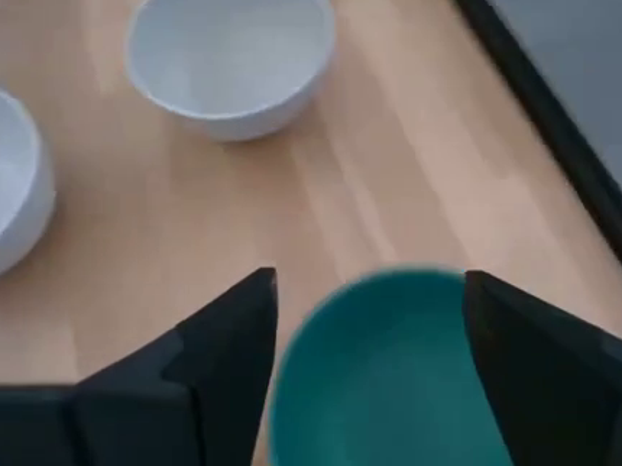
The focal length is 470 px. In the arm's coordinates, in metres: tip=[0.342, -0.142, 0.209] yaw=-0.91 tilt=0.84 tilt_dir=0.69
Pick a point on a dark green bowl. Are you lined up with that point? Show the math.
Dark green bowl: at (375, 379)
Where the gripper would land if it went straight down: (347, 397)
Offset right in the picture ~ 0.017 m
Offset up in the picture ~ 0.011 m
Picture right, in the arm's axes = (cos(yaw), sin(yaw)) = (cos(-0.91), sin(-0.91)) = (0.614, -0.790)
Picture up, in the arm's axes = (-sin(yaw), cos(yaw)) = (0.790, 0.614)
Move = offset right * picture right + offset up * picture up = 0.017 * (0.614, -0.790) + 0.011 * (0.790, 0.614) = (0.019, -0.007) m
Goal = tip + move = (0.342, -0.142) + (0.019, -0.007) = (0.361, -0.149) m
Distance to move = sqrt(0.019**2 + (-0.007)**2) = 0.02025 m
Lined up (within 0.02 m)? 0.02025 >= 0.02, so no
